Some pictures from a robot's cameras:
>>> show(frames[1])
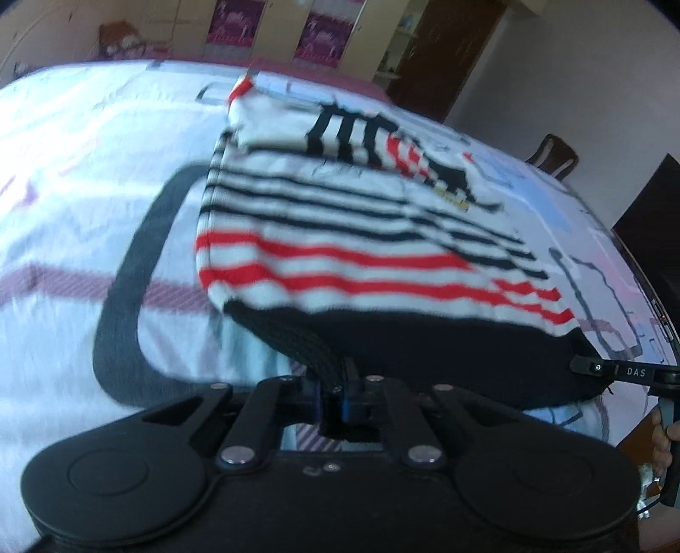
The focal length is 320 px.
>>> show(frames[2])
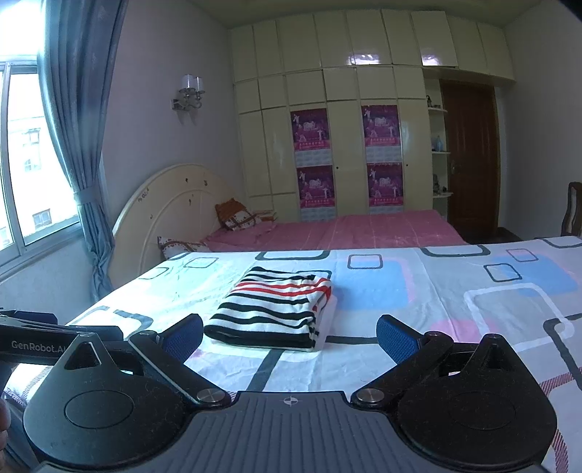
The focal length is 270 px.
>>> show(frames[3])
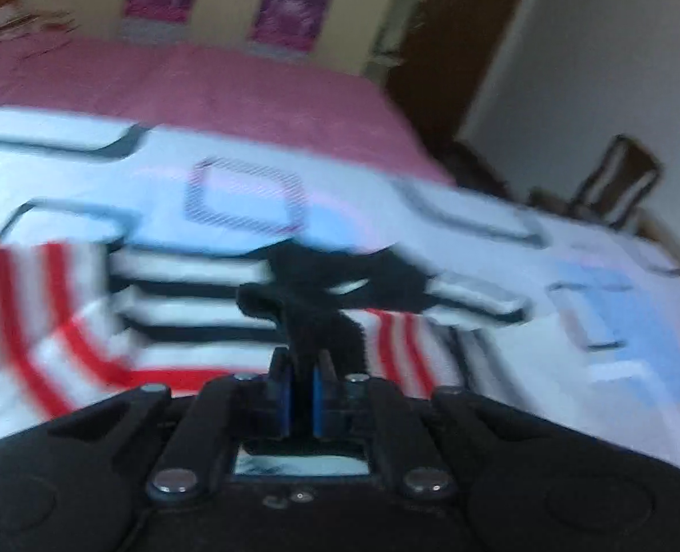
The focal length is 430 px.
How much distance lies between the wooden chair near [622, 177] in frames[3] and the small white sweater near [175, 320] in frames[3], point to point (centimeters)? 262.0
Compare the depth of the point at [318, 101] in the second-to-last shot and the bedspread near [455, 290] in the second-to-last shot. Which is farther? point at [318, 101] in the second-to-last shot
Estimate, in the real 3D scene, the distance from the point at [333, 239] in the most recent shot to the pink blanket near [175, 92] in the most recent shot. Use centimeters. 105.2
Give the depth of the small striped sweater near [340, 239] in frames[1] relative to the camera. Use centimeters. 26.8
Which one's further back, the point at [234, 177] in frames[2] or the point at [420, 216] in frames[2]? point at [234, 177] in frames[2]
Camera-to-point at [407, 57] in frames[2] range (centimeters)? 213.2
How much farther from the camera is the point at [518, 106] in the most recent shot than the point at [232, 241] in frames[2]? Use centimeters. 103.4
